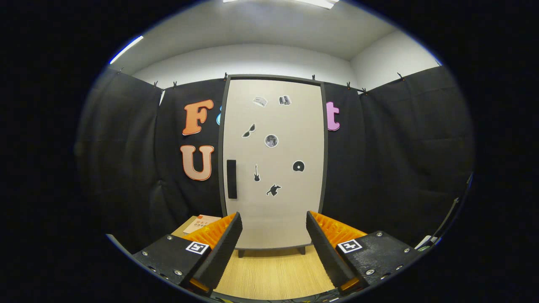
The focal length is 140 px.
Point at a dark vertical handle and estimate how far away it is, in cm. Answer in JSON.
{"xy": [231, 179], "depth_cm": 42.2}
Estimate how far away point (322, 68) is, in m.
1.180
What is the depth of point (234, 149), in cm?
43.3
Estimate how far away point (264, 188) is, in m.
0.451
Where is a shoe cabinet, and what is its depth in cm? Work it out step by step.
Pixel: (273, 164)
Edge pixels: (218, 163), (326, 167)
Size in the image = sqrt((326 - 218)^2 + (167 - 163)^2) = 108 px
True size ≈ 37.2 cm
Depth = focal length * true size / size in the image = 140 * 37.2 / 108 = 48.2 cm
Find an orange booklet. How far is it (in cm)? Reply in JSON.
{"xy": [201, 223], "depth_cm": 70.2}
